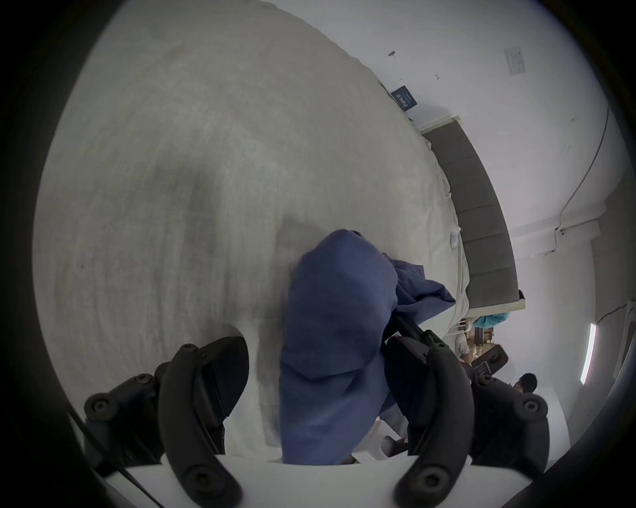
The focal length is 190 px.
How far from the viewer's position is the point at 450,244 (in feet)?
2.120

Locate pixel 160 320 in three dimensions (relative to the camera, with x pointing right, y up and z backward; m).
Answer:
(-0.073, -0.031, -0.063)

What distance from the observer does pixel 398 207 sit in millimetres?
284

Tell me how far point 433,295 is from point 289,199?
0.530 ft

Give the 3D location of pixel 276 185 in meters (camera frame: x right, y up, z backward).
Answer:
(-0.030, 0.048, -0.124)

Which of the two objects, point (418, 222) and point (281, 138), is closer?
point (281, 138)

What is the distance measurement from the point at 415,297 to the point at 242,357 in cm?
15.3

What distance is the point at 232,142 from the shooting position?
0.337 feet

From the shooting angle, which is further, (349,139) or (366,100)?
(366,100)

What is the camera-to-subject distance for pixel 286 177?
13.1 centimetres

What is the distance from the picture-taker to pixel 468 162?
73.5 cm

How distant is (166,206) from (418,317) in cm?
20.2

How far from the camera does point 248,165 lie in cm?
11.0

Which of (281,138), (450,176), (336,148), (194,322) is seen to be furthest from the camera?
(450,176)

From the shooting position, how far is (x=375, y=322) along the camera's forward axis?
3.86 inches

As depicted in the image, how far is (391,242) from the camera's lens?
0.237 metres

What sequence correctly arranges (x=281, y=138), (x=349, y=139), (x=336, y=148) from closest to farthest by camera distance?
(x=281, y=138) → (x=336, y=148) → (x=349, y=139)

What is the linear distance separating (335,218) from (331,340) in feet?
0.341

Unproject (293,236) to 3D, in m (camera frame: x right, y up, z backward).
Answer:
(-0.017, 0.013, -0.128)

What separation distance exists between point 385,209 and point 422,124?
1.269 meters

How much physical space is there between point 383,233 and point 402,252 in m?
0.063

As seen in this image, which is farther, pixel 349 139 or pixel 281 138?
pixel 349 139

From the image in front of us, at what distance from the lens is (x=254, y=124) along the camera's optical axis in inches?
4.57
